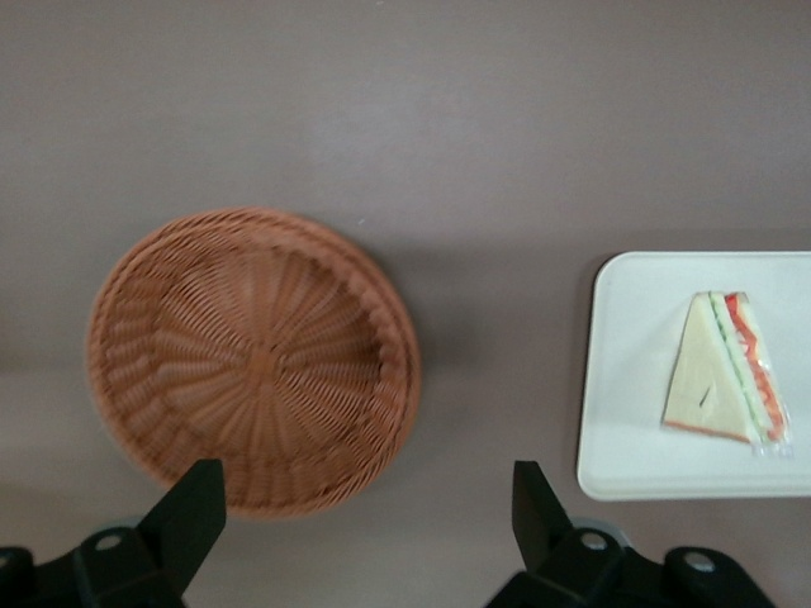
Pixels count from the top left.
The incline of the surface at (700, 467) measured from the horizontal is 1 degree.
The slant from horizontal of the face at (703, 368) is 2 degrees.
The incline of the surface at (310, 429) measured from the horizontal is 5 degrees.
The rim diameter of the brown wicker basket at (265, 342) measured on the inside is 27 centimeters.
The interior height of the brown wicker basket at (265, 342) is 5 centimeters.
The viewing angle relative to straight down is 13 degrees.
